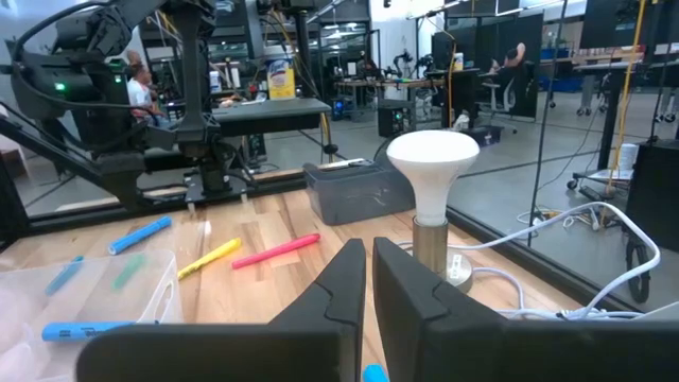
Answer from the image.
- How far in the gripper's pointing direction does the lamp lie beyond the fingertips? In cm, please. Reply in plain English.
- The axial distance from the jaws to the lamp is 23.2 cm.
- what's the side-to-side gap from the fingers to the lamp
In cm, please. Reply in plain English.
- The left/right displacement of the lamp relative to the tool tip is 8.3 cm right.
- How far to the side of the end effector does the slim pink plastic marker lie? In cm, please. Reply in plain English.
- The sideways correction needed to align the end effector with the slim pink plastic marker is 5.1 cm left.
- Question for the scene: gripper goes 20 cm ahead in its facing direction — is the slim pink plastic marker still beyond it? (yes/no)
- Yes
